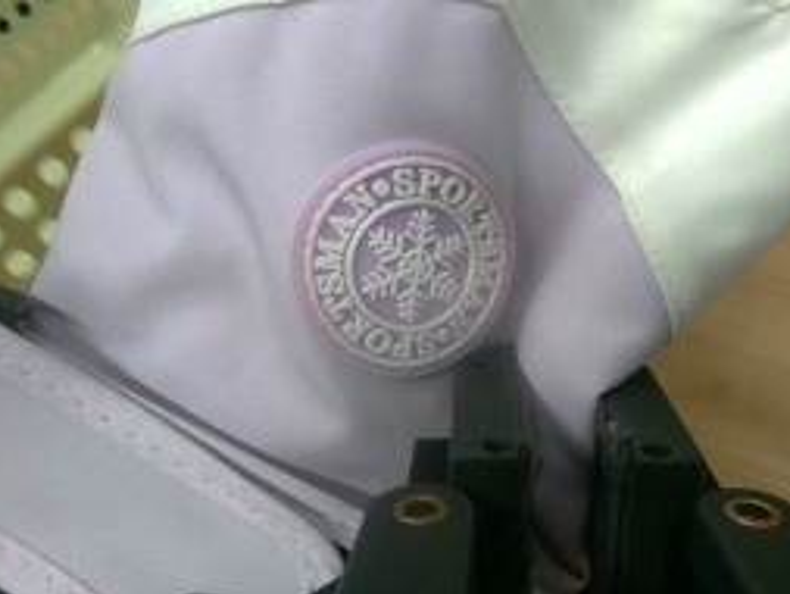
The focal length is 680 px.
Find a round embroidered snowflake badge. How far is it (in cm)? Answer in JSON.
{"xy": [404, 232], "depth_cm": 9.0}
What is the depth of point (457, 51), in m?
0.084
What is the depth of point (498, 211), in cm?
9.1
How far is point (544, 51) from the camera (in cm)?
8.7
